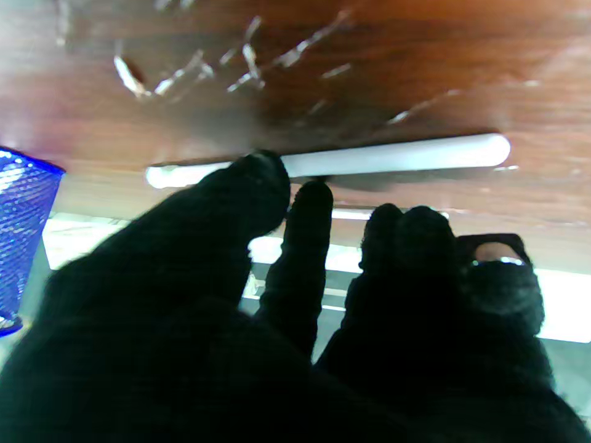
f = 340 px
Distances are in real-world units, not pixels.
The spot at pixel 269,365 lies at a distance from the spot at pixel 30,68 of about 0.098 meters.
Along the camera's viewing axis, the spot at pixel 269,365 is 0.055 meters out.
Looking at the spot at pixel 42,211 and the spot at pixel 30,68, the camera sits closer to the spot at pixel 30,68.
The spot at pixel 223,175 and the spot at pixel 11,256 sit about 0.190 meters from each other.
The estimated depth of the spot at pixel 223,175 from the camera is 0.087 meters.
The camera's distance to the spot at pixel 134,240 comes out to 0.070 meters.
Measured in 3D, the distance from the spot at pixel 42,211 to the spot at pixel 15,128 is 0.085 meters.
Measured from the camera, the spot at pixel 15,128 is 0.152 meters away.
